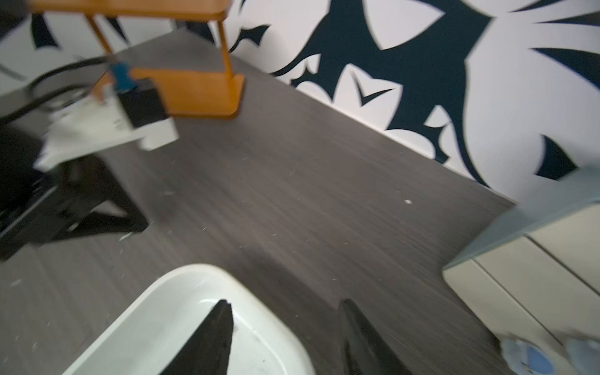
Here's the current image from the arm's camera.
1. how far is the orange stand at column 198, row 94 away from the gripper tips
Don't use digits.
Forty-four centimetres.
